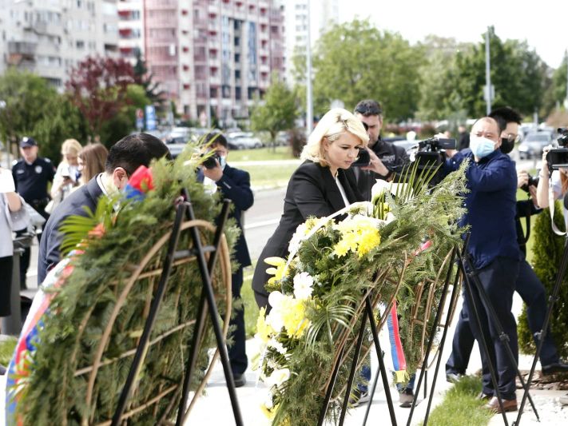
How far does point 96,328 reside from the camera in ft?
7.65

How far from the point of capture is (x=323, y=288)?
3.73 m

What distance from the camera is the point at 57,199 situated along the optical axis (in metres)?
11.1

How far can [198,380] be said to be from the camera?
3.00 metres

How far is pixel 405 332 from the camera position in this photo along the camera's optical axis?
4256 millimetres

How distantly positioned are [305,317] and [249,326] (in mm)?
5125

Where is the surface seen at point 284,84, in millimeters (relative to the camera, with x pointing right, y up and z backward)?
(0, 11076, -77501)

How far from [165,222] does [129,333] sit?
32 cm

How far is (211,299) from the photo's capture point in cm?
261

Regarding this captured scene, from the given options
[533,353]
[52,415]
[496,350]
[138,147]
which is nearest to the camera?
[52,415]

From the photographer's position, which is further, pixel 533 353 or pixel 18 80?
pixel 18 80

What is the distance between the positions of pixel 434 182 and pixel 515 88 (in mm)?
62803

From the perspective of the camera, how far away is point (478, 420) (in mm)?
5544

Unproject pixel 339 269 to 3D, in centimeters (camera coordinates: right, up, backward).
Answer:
(22, -23, -366)

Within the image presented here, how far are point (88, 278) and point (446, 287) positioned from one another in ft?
7.94

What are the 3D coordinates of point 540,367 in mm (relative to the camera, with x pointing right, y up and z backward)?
(1997, -1201, -7016)

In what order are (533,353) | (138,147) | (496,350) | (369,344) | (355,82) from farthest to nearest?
(355,82) → (533,353) → (496,350) → (369,344) → (138,147)

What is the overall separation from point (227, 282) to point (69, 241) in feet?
2.01

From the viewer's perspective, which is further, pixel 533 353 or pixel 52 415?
pixel 533 353

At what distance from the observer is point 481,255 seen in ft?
19.2

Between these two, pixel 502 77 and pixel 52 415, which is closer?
pixel 52 415

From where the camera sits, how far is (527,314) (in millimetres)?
6656

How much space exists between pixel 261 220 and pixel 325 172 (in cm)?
1655
